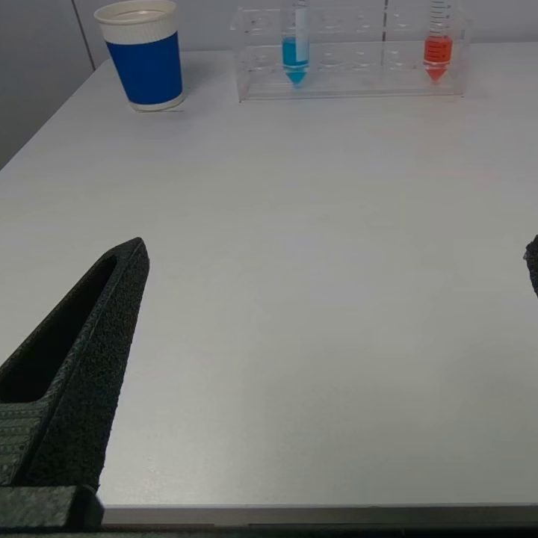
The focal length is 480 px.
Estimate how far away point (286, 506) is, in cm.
20.4
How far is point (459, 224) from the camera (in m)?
0.344
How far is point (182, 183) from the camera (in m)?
0.399
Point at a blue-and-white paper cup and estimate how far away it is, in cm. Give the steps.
Position in the image: (152, 51)
Endpoints: (112, 57), (178, 52)
Size in pixels = √((178 − 112)² + (57 − 52)²) = 66 px
True size ≈ 6.3 cm
Depth = focal length × true size / size in pixels = 480 × 6.3 / 66 = 45.8 cm
